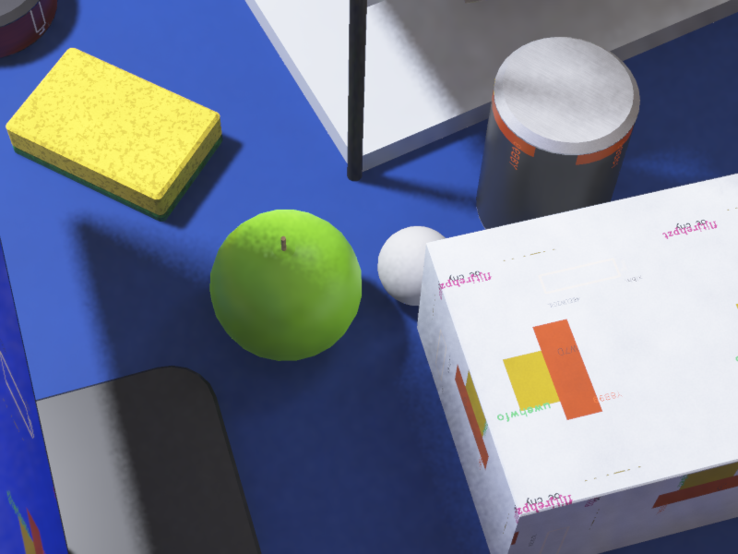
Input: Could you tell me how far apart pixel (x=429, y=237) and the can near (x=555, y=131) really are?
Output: 0.093 meters.
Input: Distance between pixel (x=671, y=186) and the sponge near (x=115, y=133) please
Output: 0.320 meters.
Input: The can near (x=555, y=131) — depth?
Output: 0.684 meters.
